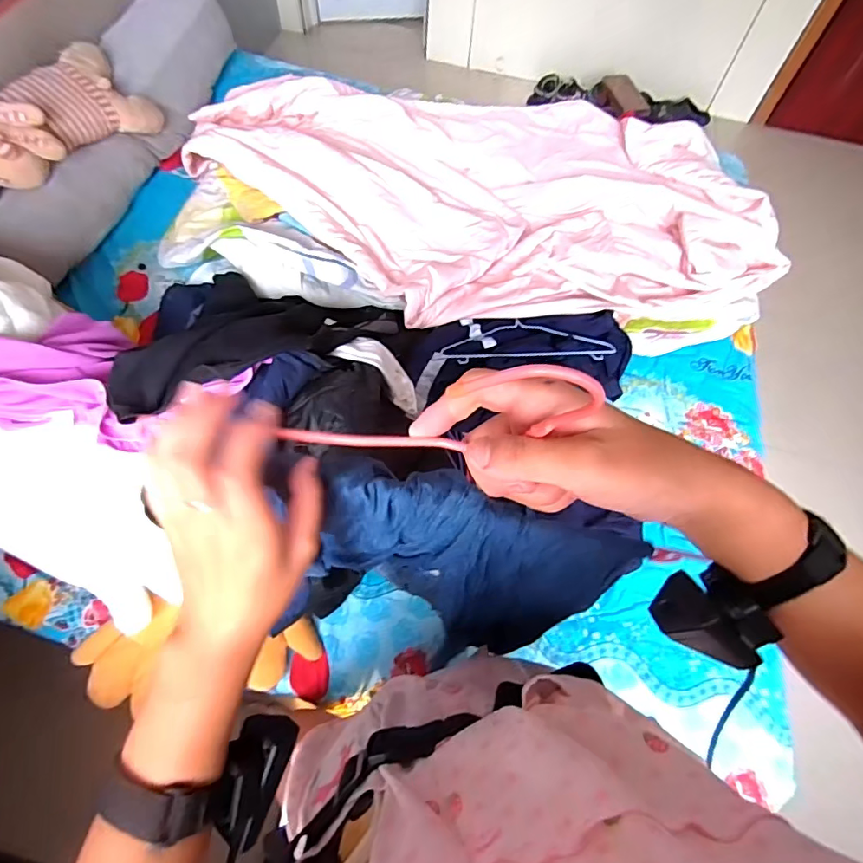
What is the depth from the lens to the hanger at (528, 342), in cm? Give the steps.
Edge pixels: (441, 349), (616, 348)
True size across the line of sight: about 40.2 cm
Size in the image = sqrt((616 - 441)^2 + (349 - 348)^2) = 175 px
Focal length: about 500 px
Distance from the camera = focal length * true size / size in the image = 500 * 40.2 / 175 = 114.9 cm
